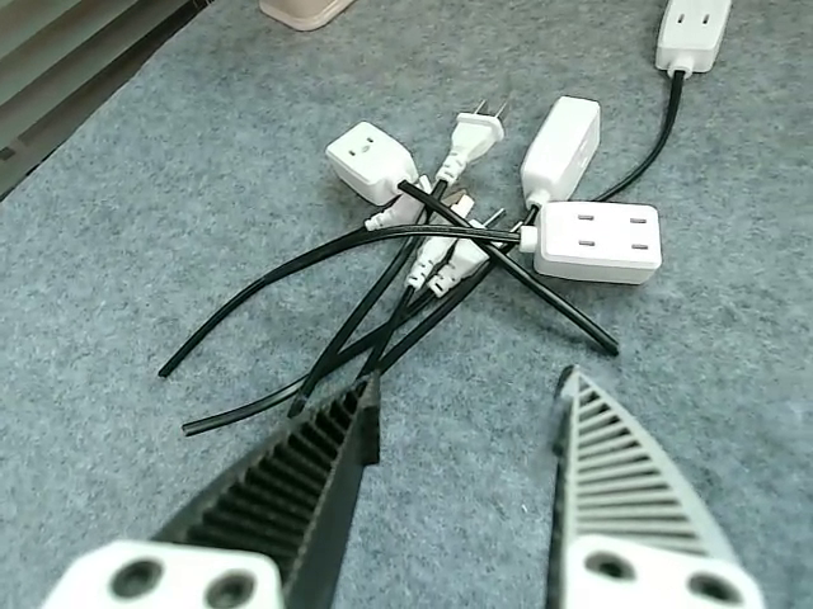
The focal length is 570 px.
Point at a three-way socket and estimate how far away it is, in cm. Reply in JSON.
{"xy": [596, 242], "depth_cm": 24.8}
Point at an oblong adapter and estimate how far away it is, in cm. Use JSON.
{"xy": [559, 138], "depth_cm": 28.4}
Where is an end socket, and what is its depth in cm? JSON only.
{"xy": [692, 26], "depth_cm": 32.1}
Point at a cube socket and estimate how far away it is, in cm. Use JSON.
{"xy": [370, 157], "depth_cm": 29.8}
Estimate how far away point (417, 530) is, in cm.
22.5
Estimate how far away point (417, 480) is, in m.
0.235
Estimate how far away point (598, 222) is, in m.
0.252
